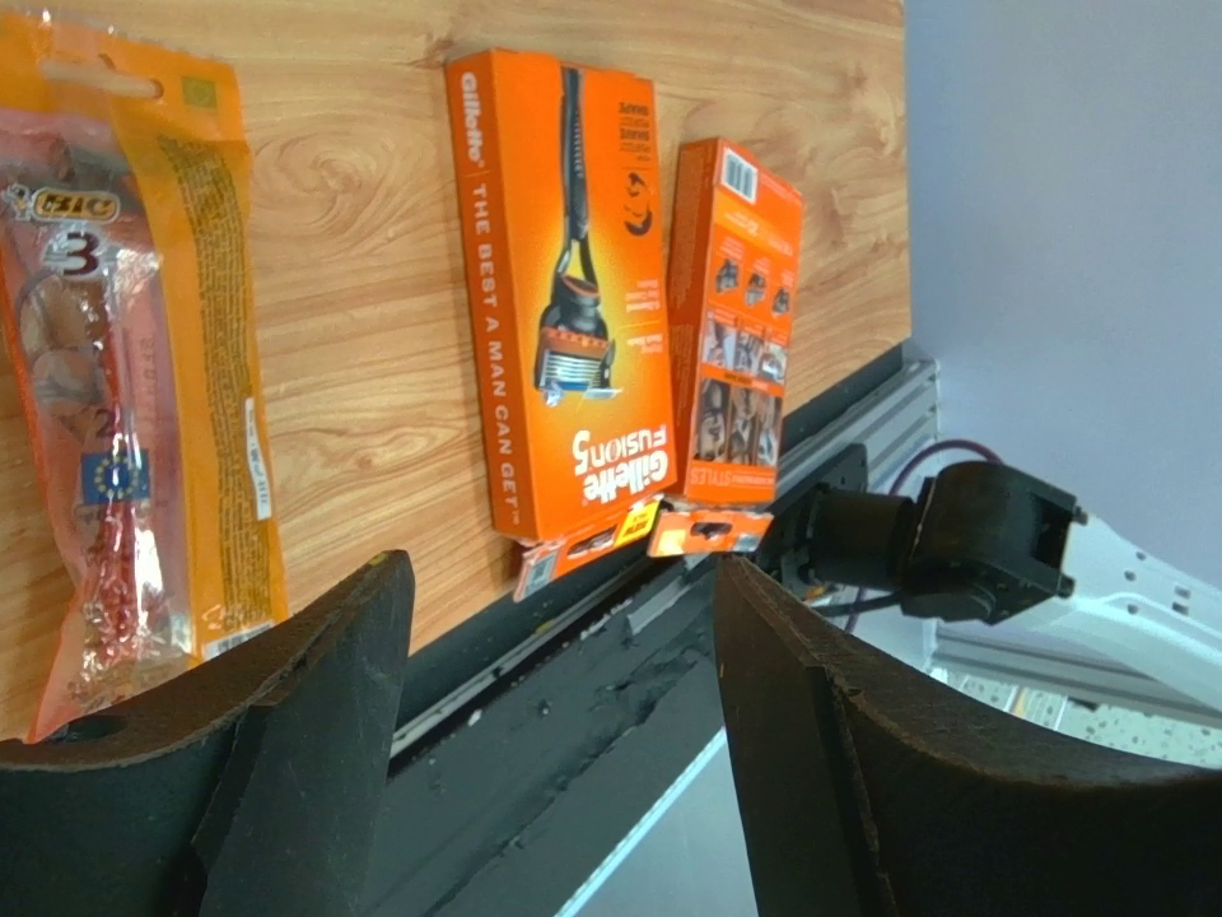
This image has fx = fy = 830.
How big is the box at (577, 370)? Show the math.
Actual size ≈ 20.2 cm
Endpoints: (547, 56), (595, 558)
Size in the image = √((595 - 547)² + (558 - 56)²) = 504 px
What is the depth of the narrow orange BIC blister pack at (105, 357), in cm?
19.4
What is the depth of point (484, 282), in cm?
29.9
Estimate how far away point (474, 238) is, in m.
0.297
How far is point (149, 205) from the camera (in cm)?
19.7
